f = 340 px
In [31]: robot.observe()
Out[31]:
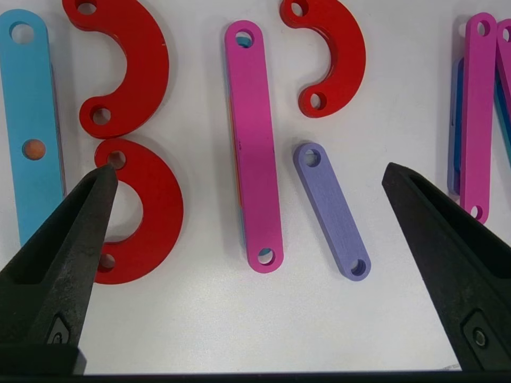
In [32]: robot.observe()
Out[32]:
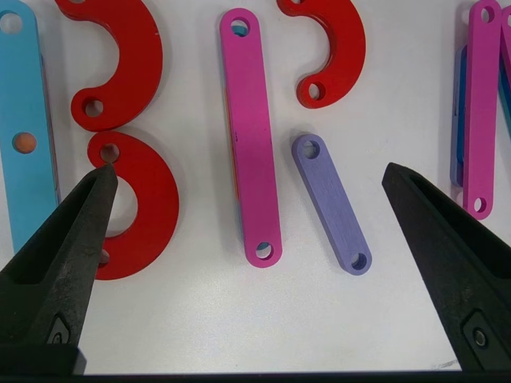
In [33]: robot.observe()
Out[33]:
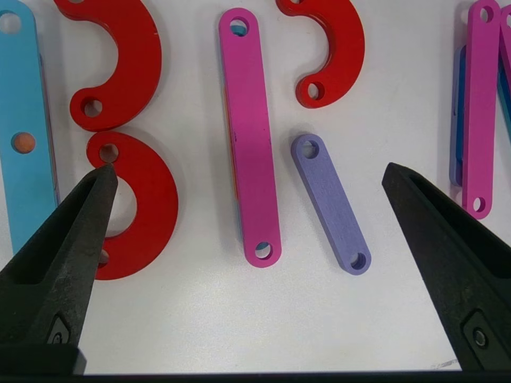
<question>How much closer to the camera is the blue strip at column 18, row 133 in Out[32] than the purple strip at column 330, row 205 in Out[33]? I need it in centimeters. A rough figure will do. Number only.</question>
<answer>4</answer>
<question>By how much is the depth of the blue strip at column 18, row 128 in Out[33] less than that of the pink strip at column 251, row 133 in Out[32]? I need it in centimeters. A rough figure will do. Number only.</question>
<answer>3</answer>
